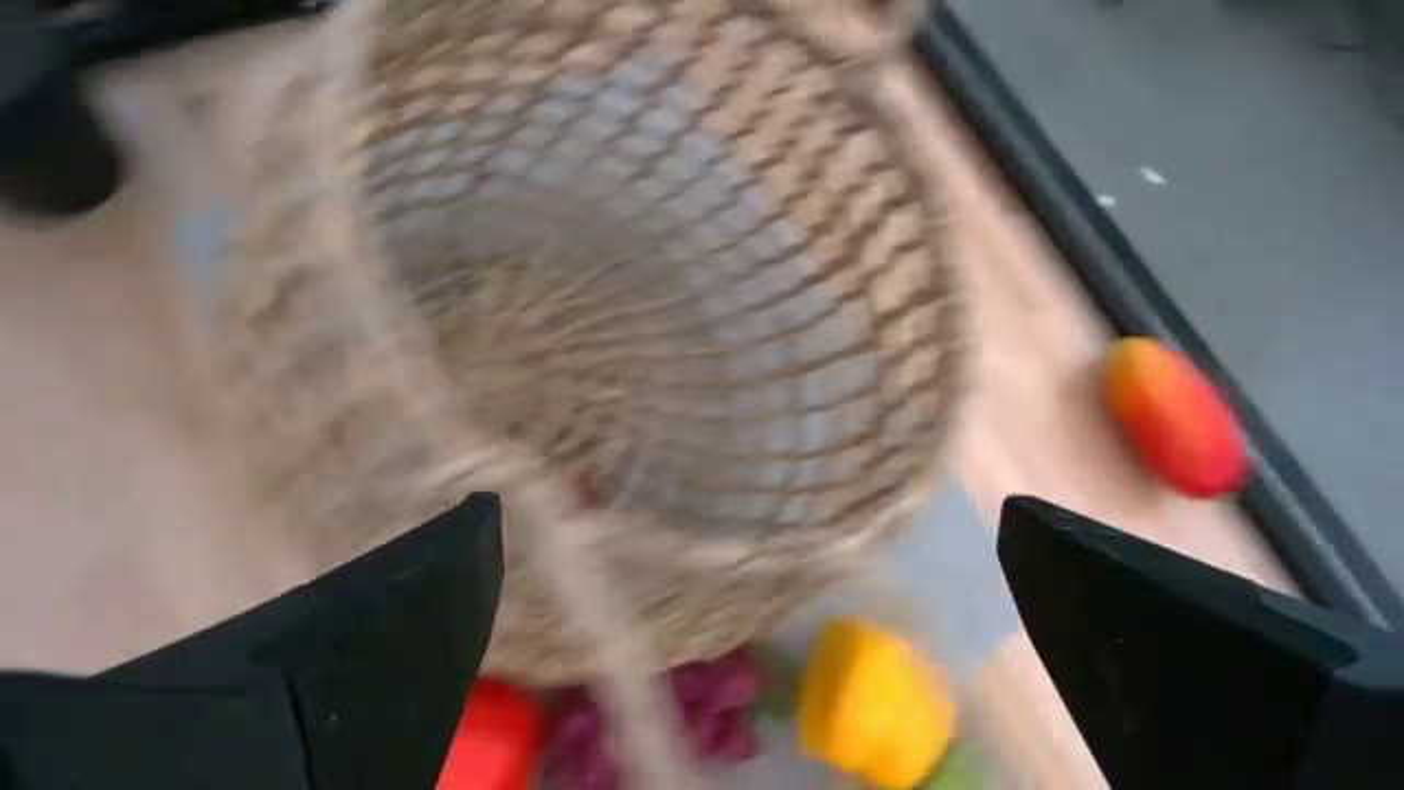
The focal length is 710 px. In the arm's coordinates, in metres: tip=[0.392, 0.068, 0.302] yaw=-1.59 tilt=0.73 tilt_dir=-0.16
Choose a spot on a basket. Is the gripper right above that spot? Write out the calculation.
Basket: at (657, 308)
Spot straight below the gripper: (648, 626)
Error right in the image ≈ 0.000 m
Error up in the image ≈ 0.194 m
Image right, in the arm's axes = (cos(yaw), sin(yaw)) = (cos(-1.59), sin(-1.59)) = (-0.019, -1.000)
Image up, in the arm's axes = (-sin(yaw), cos(yaw)) = (1.000, -0.019)
Move = error right · image right + error up · image up = 0.000 · (-0.019, -1.000) + 0.194 · (1.000, -0.019) = (0.194, -0.004) m
New position = tip + move = (0.392, 0.068) + (0.194, -0.004) = (0.586, 0.064) m
Length of the move = √(0.194² + (-0.004)²) = 0.194 m
Lined up (within 0.02 m)? 0.194 ≥ 0.02, so no
